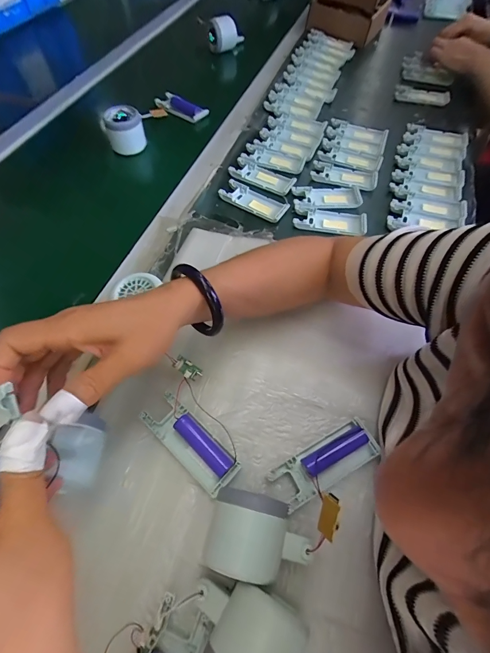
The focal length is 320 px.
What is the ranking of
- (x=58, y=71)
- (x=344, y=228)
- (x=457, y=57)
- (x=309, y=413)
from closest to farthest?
(x=309, y=413) → (x=344, y=228) → (x=457, y=57) → (x=58, y=71)

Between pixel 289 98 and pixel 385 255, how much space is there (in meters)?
0.513

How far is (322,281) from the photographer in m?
0.347

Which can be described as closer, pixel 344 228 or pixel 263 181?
pixel 344 228

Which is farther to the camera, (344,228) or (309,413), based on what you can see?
(344,228)

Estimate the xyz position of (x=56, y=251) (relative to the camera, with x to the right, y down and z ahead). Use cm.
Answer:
(-53.0, -21.1, 91.2)

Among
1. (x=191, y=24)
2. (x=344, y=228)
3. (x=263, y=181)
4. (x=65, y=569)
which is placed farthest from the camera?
(x=191, y=24)

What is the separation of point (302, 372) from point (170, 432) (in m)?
0.148

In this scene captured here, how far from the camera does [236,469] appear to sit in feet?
0.965

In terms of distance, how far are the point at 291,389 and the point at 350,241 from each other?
16.8cm

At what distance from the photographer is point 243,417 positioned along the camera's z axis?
329 mm

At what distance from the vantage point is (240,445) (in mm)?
315

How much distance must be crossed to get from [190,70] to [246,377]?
85.6 cm

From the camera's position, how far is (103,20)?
3.701ft

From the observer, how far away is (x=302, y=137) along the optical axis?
58.0 cm

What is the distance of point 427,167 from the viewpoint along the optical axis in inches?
21.21

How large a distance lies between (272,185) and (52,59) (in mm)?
929

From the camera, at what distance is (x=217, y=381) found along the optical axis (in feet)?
1.111

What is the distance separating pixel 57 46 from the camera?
93.8cm

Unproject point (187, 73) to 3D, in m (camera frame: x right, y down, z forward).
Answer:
(-0.147, -0.648, 0.828)

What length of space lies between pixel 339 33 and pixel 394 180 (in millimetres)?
500

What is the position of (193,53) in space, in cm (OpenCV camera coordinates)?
(-12.4, -65.3, 77.6)

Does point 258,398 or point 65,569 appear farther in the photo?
point 258,398
